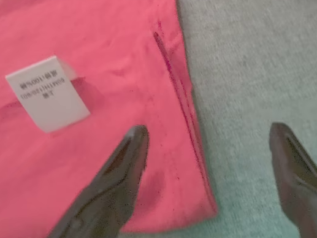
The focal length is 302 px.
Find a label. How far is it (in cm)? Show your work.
Pixel: (47, 93)
Opposite edges: (34, 63), (62, 128)
Apparent size = √((62 − 34)² + (128 − 63)²) = 71 px
Real size ≈ 3.7 cm
Distance from the camera = focal length × real size / apparent size = 302 × 3.7 / 71 = 15.7 cm
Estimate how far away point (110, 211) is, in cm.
7.5
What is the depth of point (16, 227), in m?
0.142
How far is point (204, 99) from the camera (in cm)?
16.0
